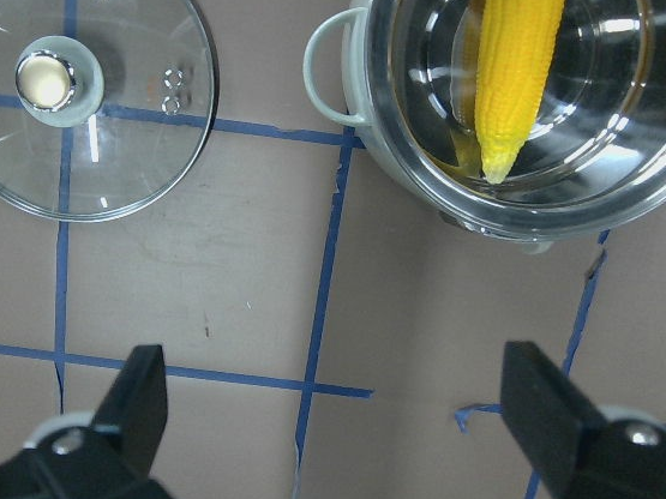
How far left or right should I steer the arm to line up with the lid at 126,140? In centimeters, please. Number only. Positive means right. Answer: -16.1
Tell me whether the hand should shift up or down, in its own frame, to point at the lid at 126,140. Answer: up
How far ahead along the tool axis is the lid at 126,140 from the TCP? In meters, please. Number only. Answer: 0.334
